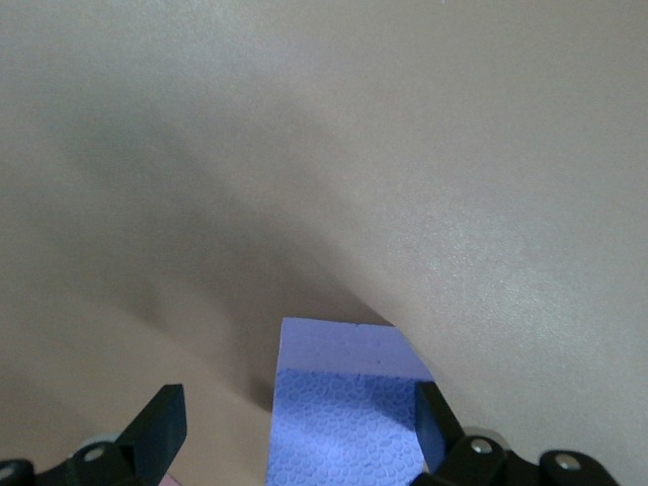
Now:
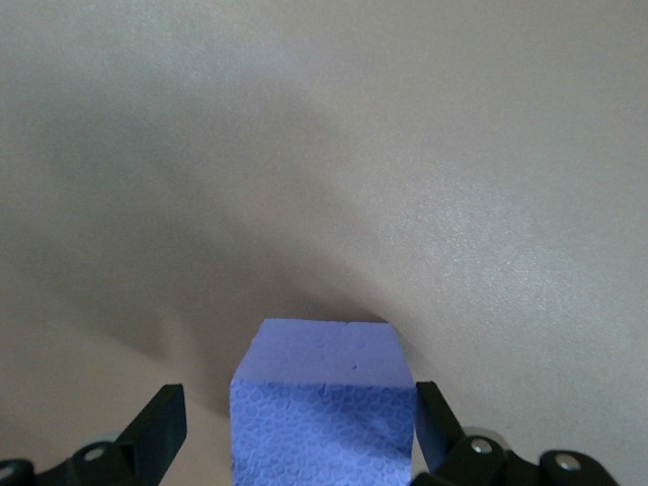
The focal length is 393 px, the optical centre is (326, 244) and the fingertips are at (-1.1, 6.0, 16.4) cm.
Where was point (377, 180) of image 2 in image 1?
[390, 200]
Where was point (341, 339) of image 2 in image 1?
[358, 338]
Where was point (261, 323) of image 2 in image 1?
[282, 320]
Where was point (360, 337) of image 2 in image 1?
[374, 337]
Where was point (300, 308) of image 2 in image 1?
[313, 307]
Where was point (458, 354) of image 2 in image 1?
[452, 360]
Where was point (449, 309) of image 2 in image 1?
[445, 318]
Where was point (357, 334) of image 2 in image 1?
[370, 335]
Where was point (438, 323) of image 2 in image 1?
[435, 330]
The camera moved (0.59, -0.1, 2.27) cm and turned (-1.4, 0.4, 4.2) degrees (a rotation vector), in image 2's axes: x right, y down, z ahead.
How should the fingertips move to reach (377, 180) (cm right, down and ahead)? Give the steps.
Match in image 1: (390, 200)
Lens distortion: small
Corrected for the turn = (390, 200) rotated by (1.4, -0.4, -4.2) degrees = (384, 186)
Disparity in x = 384 - 377 = 7 px, too small to triangulate
Depth by eye ~ 17.0 cm
Right of the camera = (x - centre x) * depth / focal length = (377 - 326) * 17.0 / 393 = 2.2 cm
Down from the camera = (y - centre y) * depth / focal length = (180 - 244) * 17.0 / 393 = -2.8 cm
From the fingertips = (right, down, depth) - fingertips = (2.2, -2.8, 17.0) - (-1.1, 6.0, 16.4) = (3.3, -8.8, 0.6) cm
Is that point where the fingertips would close? no
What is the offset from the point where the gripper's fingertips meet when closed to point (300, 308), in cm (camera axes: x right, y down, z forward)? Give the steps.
Match in image 1: (313, 307)
Lens distortion: small
Corrected for the turn = (313, 307) rotated by (1.4, -0.4, -4.2) degrees = (315, 298)
Disparity in x = 315 - 300 = 15 px
Pixels from centre = 315 - 326 = -11 px
Depth = (focal length * move right - pixels from centre * move ahead) / disparity = (393 * 0.59 - (-11) * 2.27) / 15 = (231.87 - (-24.97)) / 15 = 256.84 / 15 = 17.1 cm
Right of the camera = (x - centre x) * depth / focal length = (300 - 326) * 17.1 / 393 = -1.1 cm
Down from the camera = (y - centre y) * depth / focal length = (308 - 244) * 17.1 / 393 = 2.8 cm
From the fingertips = (right, down, depth) - fingertips = (-1.1, 2.8, 17.1) - (-1.1, 6.0, 16.4) = (0.0, -3.2, 0.7) cm
Is that point where the fingertips would close? no
